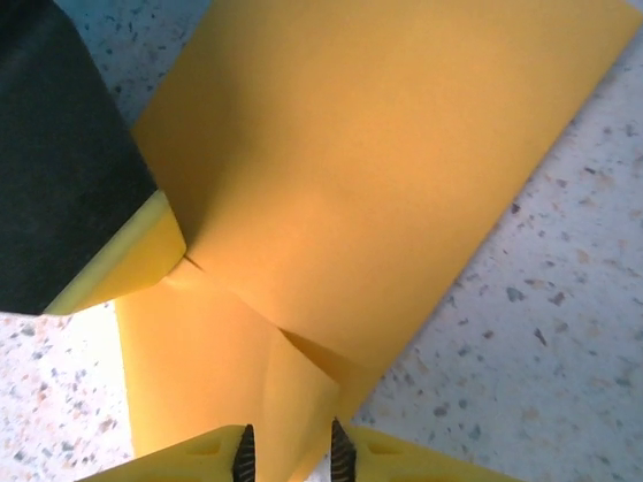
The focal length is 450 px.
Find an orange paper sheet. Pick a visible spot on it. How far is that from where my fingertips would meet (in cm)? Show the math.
Where the fingertips would meet: at (293, 448), depth ≈ 9.3 cm
Orange paper sheet: at (337, 146), depth ≈ 11.9 cm
Forward = object depth − fingertip depth = 11.9 − 9.3 = 2.6 cm
Right of the fingertips ≈ 1.2 cm
Down from the fingertips ≈ -7.0 cm
Total distance = √(forward² + right² + down²) = √(2.6² + 1.2² + (-7.0)²) = 7.6 cm
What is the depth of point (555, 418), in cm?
10.9
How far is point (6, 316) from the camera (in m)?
0.141
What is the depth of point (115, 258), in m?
0.093
